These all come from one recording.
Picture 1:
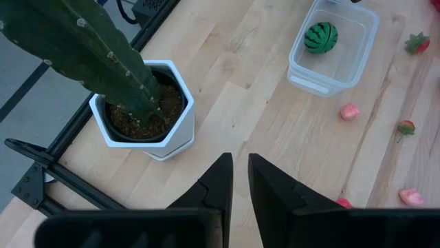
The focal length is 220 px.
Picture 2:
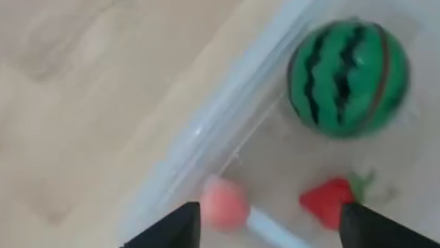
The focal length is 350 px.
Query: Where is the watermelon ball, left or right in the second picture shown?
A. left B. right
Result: B
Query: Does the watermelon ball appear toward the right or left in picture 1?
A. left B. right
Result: B
